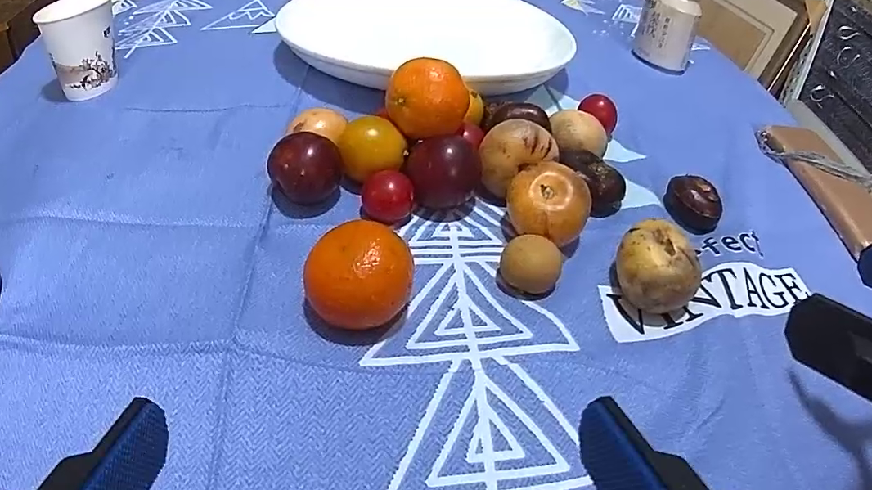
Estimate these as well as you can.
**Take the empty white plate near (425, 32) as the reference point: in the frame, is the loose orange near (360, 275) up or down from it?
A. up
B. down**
B

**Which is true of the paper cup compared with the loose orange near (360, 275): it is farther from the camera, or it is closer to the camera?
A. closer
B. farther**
B

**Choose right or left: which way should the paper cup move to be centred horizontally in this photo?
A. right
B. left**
A

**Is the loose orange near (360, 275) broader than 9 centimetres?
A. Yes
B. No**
B

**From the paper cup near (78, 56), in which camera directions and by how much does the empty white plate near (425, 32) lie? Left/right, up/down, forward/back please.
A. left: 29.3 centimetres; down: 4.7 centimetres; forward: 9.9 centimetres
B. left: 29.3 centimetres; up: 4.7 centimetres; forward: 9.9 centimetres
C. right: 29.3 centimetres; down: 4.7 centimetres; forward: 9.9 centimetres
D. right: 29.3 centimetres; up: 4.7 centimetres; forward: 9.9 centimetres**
D

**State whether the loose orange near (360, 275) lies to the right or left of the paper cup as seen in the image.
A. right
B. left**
A

